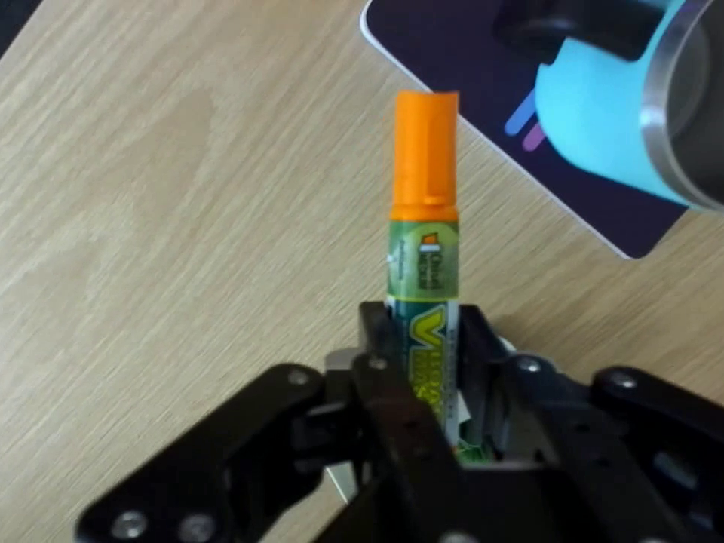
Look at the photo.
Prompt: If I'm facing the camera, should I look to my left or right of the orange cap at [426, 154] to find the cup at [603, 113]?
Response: left

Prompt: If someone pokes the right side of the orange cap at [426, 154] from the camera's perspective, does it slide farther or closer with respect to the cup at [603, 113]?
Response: farther

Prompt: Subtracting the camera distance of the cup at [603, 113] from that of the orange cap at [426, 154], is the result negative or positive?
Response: negative

